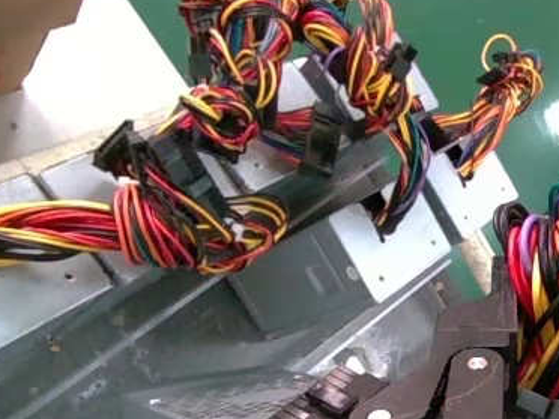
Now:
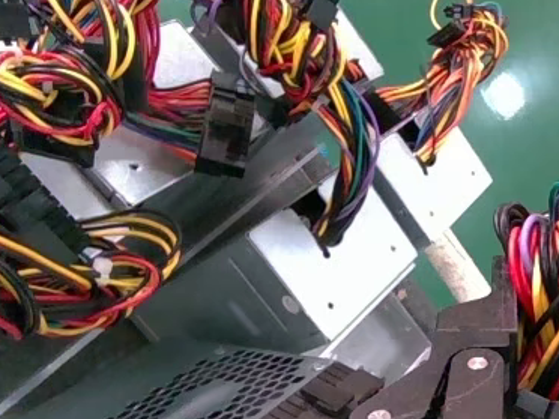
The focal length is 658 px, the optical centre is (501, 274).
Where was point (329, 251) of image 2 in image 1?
[385, 238]
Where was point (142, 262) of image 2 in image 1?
[262, 228]
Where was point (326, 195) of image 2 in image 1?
[387, 196]
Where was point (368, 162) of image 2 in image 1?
[420, 174]
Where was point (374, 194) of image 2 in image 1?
[423, 198]
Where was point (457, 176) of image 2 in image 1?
[490, 190]
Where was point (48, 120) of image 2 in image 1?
[219, 133]
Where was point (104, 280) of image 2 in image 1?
[238, 238]
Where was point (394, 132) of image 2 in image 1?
[442, 152]
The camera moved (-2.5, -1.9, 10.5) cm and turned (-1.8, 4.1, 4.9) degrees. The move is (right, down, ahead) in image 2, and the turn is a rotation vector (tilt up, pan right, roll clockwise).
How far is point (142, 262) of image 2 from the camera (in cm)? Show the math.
Match in image 1: (262, 228)
Lens distortion: small
Corrected for the turn = (262, 228) rotated by (1.8, -4.1, -4.9) degrees = (203, 229)
Parallax in x = 203 - 142 = 61 px
Pixels from centre = 203 - 501 = -298 px
Depth = (focal length * move right - pixels from centre * move ahead) / parallax = (658 * (-2.5) - (-298) * 10.5) / 61 = (-1645 - (-3129)) / 61 = 1484 / 61 = 24.3 cm
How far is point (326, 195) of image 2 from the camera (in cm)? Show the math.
Match in image 1: (387, 196)
Lens distortion: small
Corrected for the turn = (387, 196) rotated by (1.8, -4.1, -4.9) degrees = (330, 186)
Parallax in y = 186 - 195 = -9 px, too small to triangulate
Depth: about 33.3 cm
